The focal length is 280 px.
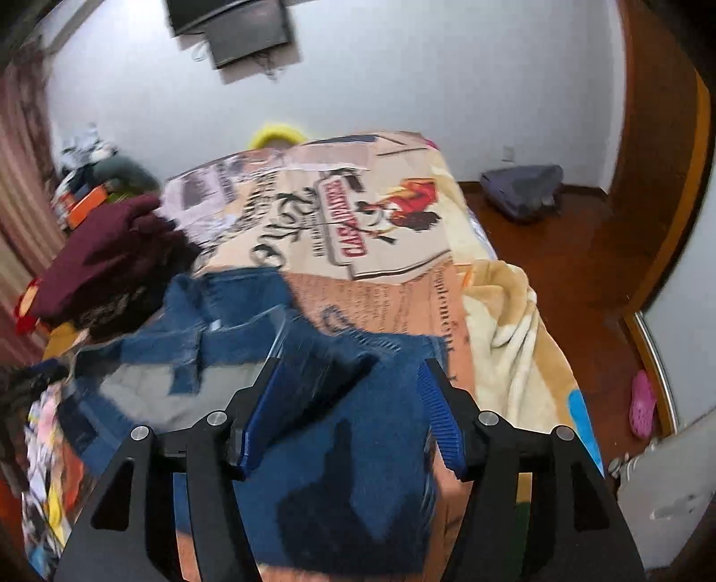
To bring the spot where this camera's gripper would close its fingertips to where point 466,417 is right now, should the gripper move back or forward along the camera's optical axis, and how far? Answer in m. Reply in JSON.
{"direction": "back", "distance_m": 0.055}

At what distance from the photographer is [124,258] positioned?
11.20 inches

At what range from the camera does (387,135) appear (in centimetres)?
61.2

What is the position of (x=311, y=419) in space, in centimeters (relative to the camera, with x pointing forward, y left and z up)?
(17.6, 2.6, -8.4)

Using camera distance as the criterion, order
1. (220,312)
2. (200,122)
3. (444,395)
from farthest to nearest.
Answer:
(200,122), (220,312), (444,395)

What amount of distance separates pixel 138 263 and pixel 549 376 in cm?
52.0

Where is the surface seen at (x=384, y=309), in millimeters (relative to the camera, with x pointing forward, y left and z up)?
(321, -42, -14)

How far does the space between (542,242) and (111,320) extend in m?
1.532

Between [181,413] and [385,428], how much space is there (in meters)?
0.196

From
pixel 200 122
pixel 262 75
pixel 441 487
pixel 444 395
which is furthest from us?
pixel 200 122

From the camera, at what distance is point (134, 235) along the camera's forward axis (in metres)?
0.288

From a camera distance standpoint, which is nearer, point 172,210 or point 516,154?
point 172,210

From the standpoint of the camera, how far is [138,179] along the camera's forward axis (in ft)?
3.919

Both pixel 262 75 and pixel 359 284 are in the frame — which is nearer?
pixel 359 284

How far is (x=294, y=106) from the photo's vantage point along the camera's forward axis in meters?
1.096

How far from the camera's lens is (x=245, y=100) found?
1.048 metres

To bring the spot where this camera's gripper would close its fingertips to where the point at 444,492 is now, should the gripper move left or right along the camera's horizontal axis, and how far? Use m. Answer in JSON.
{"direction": "right", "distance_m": 0.060}

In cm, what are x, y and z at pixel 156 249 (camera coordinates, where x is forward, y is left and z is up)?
(33.7, 29.0, 7.3)

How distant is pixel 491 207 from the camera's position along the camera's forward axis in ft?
4.162

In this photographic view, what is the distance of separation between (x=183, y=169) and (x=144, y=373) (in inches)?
60.62

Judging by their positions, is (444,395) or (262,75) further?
(262,75)

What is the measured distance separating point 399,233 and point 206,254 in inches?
13.08

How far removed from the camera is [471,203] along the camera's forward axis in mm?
1323

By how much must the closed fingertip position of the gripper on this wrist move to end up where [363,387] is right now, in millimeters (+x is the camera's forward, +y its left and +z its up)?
(62, -9, -28)

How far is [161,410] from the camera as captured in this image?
21.9 cm

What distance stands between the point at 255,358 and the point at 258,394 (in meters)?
0.192

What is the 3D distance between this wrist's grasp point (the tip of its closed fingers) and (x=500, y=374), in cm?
15.8
